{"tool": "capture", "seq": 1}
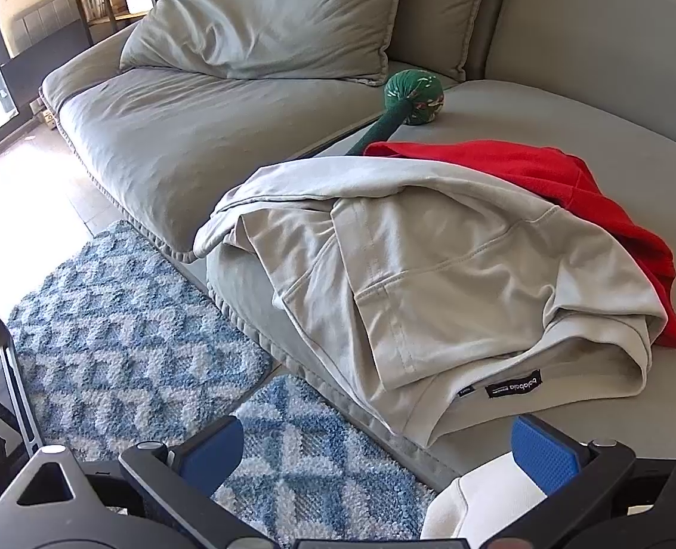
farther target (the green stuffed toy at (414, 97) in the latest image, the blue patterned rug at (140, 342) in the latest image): The blue patterned rug.
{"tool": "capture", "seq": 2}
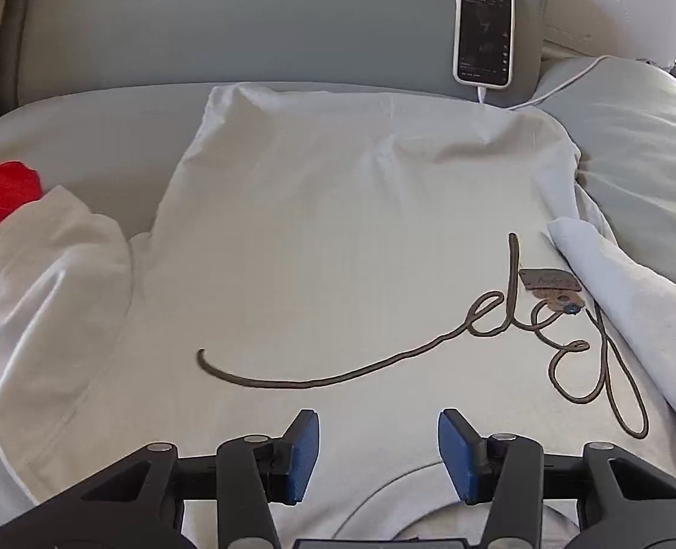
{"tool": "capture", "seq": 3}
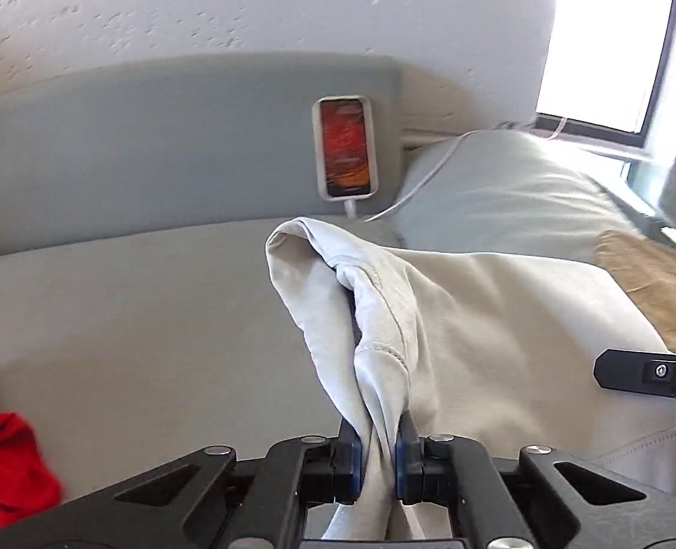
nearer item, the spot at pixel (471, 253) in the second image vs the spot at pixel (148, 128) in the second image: The spot at pixel (471, 253) in the second image.
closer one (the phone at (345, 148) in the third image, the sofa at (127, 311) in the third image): The sofa.
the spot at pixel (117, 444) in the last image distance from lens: 30.5 cm.
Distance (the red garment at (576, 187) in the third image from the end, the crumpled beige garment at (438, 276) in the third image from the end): 13.7 cm.
